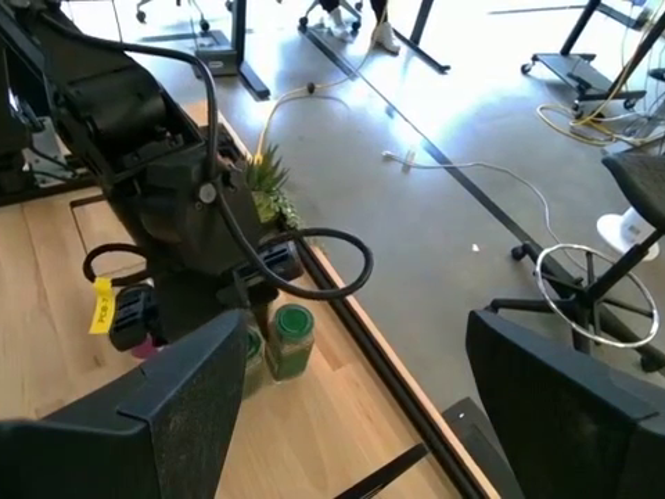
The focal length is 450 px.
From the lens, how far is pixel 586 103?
302.2 cm

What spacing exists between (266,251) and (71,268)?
0.41 metres

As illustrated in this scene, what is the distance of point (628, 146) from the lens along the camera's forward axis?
9.342 ft

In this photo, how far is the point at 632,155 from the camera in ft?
4.67

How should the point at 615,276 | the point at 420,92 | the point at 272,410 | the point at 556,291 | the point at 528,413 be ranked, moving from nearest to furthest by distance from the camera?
1. the point at 528,413
2. the point at 272,410
3. the point at 615,276
4. the point at 556,291
5. the point at 420,92

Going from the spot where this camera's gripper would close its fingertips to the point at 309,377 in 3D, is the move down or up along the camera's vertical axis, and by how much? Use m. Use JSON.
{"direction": "down", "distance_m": 0.142}

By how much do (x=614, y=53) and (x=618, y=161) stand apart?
2801 millimetres

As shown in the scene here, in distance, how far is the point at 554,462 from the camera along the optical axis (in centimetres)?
7.5

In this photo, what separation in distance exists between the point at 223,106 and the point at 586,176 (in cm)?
206.1

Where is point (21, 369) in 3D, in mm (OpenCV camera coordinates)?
(-386, 149, 539)

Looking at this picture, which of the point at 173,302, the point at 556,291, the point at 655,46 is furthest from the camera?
the point at 655,46

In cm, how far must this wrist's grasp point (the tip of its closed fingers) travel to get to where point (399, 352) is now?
152.6

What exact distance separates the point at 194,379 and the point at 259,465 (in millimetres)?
469

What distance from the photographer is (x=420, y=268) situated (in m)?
1.86

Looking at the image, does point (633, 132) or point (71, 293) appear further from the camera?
point (633, 132)

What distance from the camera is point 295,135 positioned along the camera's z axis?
235.5 cm

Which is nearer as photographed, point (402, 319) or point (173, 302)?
point (173, 302)

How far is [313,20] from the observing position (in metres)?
3.35

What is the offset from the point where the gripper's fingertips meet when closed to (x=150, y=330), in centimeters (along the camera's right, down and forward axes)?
(-16.6, 5.2, 27.5)

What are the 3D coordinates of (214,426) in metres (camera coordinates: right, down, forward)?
(-0.022, 0.032, 0.082)

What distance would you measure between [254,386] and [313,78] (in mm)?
2558

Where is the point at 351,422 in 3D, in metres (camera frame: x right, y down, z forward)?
(0.024, 0.223, 0.580)

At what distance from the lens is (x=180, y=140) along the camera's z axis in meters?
0.32

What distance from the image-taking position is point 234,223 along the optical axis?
0.30m

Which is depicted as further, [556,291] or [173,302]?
[556,291]

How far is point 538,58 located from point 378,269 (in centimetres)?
248.4

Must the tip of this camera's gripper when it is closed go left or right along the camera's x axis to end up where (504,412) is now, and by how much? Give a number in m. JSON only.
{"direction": "right", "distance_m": 0.027}
